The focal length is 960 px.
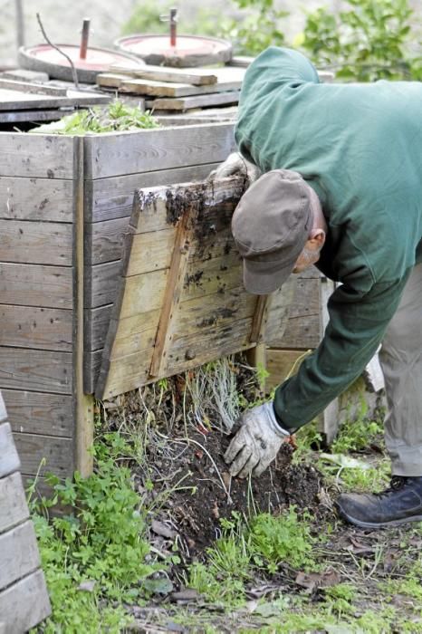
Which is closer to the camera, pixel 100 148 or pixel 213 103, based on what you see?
pixel 100 148

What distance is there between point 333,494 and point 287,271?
162 centimetres

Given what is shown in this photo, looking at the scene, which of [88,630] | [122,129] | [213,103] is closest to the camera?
[88,630]

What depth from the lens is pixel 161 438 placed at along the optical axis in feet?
13.3

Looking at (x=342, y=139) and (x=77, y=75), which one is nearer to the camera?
(x=342, y=139)

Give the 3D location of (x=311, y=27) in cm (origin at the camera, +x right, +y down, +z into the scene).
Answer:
(81, -233, 773)

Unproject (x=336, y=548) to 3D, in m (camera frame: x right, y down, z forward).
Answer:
(0.54, 1.00, 4.15)

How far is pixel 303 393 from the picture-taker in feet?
12.7

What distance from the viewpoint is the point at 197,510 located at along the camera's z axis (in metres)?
3.99

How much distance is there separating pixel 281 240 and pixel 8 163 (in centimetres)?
103

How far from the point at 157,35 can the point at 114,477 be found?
3.67 meters

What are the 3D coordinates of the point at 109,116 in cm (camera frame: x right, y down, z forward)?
(-41, -81, 387)

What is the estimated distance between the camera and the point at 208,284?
388 cm

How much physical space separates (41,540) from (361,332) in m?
1.42

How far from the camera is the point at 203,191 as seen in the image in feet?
11.9

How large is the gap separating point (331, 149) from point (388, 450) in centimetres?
171

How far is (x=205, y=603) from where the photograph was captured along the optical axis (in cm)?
353

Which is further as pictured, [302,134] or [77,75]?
[77,75]

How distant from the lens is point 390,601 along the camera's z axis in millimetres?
3695

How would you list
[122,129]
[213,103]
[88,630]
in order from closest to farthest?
1. [88,630]
2. [122,129]
3. [213,103]

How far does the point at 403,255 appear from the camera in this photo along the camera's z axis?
335cm

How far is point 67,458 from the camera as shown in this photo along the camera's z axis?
3.66 metres

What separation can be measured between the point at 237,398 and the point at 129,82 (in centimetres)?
171
